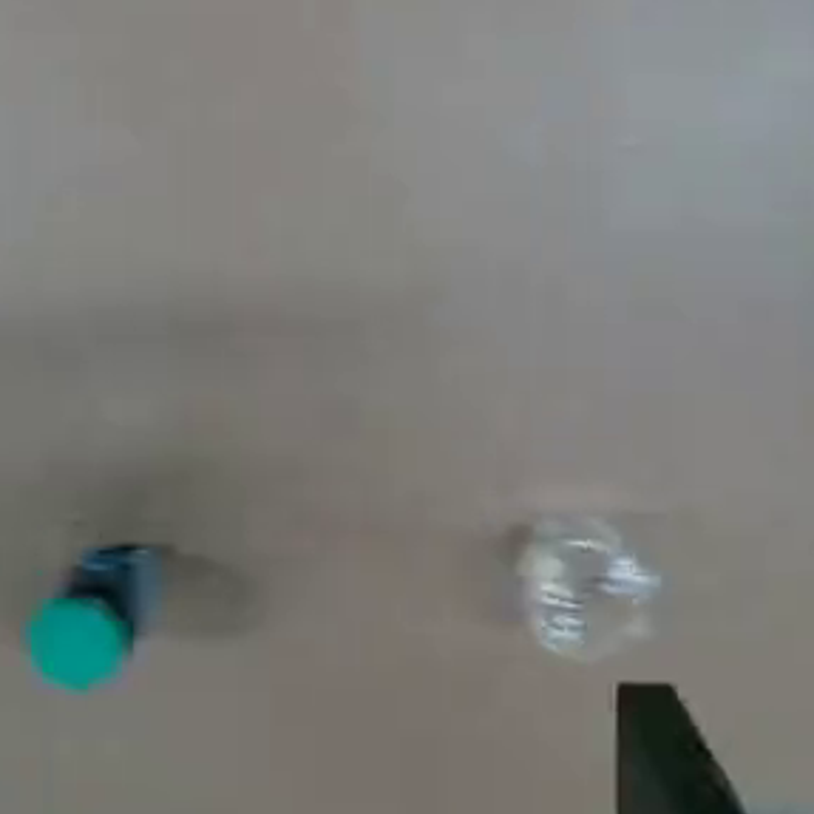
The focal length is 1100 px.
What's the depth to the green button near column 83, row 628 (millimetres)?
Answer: Estimated at 433 mm.
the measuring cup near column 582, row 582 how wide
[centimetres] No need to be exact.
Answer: I'd say 6 cm.
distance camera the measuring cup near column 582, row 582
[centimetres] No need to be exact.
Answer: About 50 cm from the camera.
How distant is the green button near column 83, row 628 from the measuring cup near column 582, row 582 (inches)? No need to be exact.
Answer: It comes to 9 in.
